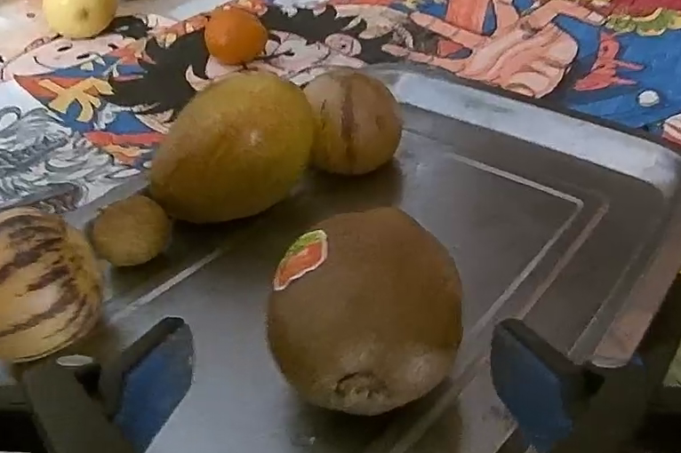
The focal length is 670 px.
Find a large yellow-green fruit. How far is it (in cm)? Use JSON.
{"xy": [237, 147], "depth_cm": 24.5}
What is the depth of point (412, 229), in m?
0.187
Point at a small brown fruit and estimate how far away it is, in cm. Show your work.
Position in the image: (132, 231)
Opposite edges: (114, 201), (147, 262)
Size in the image = √((147 − 114)² + (262 − 201)²) = 69 px
Real size ≈ 2.6 cm
Distance from the camera = focal length × real size / size in the image = 670 × 2.6 / 69 = 25.2 cm
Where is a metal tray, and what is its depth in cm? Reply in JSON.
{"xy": [602, 200], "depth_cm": 26.8}
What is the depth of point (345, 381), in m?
0.163
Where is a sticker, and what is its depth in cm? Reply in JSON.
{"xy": [302, 260], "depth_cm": 18.0}
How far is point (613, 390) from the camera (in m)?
0.084
